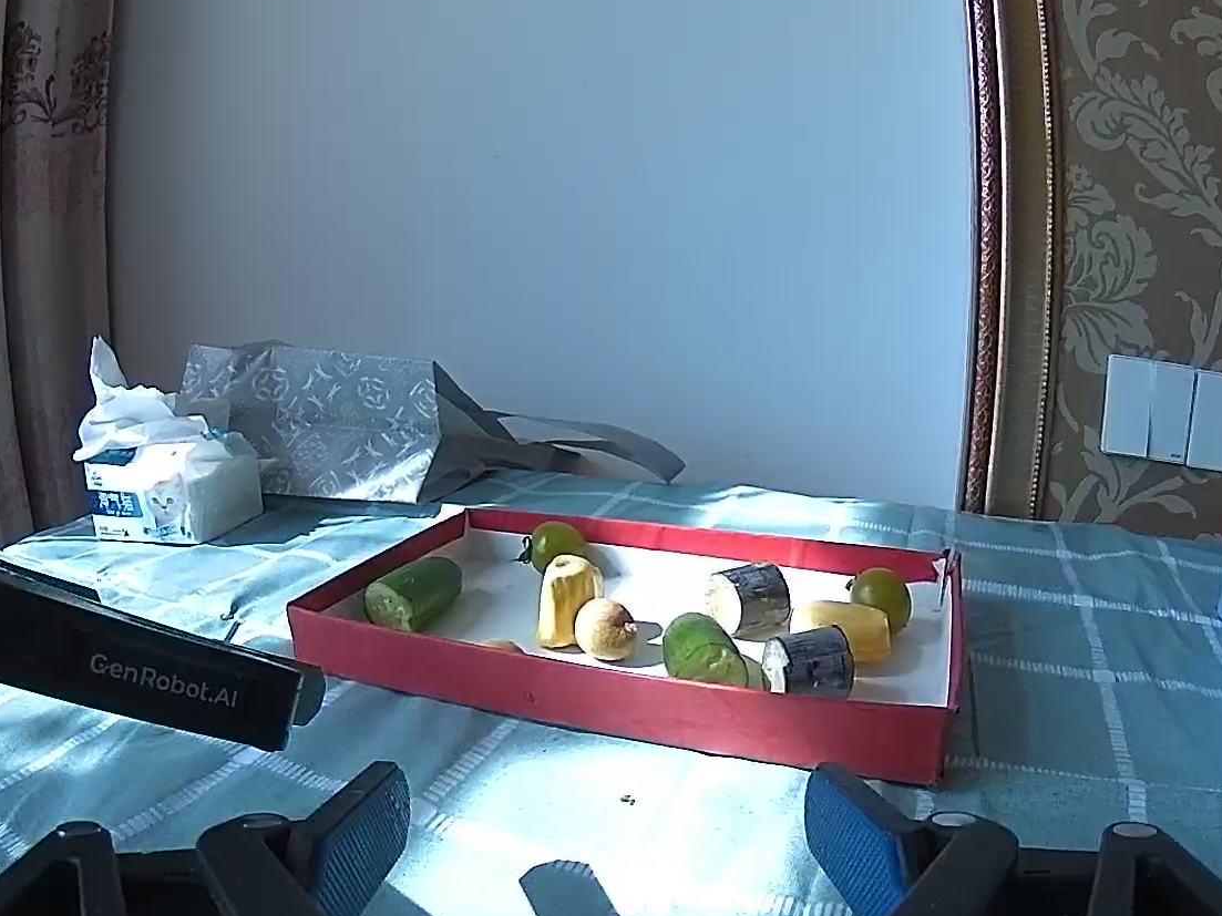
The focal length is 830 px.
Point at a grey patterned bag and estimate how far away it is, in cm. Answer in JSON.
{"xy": [336, 422], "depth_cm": 66.8}
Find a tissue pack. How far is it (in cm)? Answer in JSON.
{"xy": [175, 493], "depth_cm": 57.9}
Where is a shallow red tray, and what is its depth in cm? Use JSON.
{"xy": [878, 738], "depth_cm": 29.8}
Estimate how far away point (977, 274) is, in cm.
63.2
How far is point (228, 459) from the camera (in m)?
0.61
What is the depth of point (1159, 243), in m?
0.57
